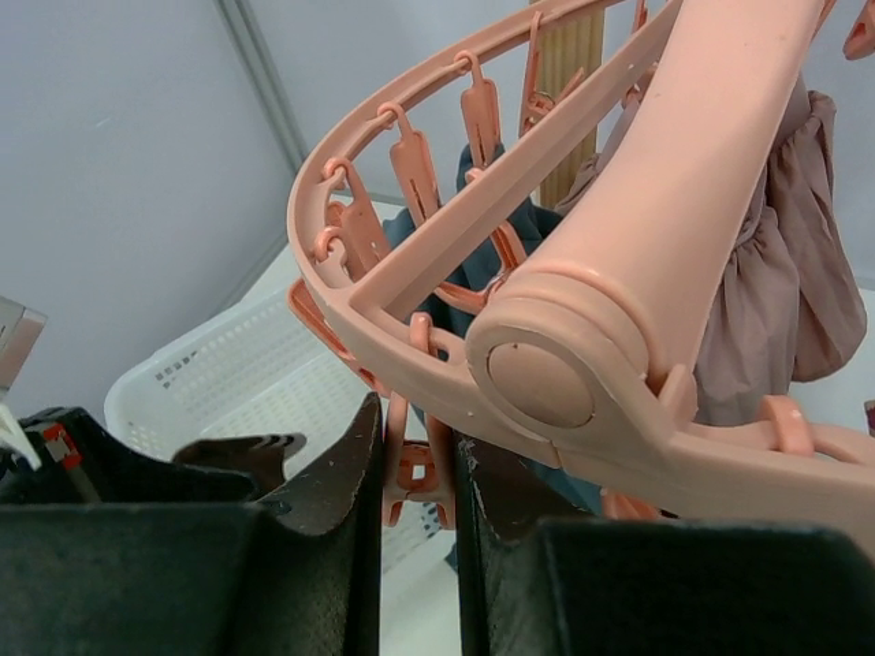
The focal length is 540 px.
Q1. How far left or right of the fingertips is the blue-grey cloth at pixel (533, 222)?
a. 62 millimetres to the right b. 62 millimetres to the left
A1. a

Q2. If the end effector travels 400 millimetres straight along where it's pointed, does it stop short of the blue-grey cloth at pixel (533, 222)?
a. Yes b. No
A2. b

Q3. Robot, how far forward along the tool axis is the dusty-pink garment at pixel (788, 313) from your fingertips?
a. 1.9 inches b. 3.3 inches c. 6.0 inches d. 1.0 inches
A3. c

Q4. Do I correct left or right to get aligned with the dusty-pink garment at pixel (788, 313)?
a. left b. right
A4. b

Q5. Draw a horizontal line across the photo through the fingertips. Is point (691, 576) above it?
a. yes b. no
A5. b

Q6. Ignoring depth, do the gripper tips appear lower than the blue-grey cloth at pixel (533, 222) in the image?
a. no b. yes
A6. b

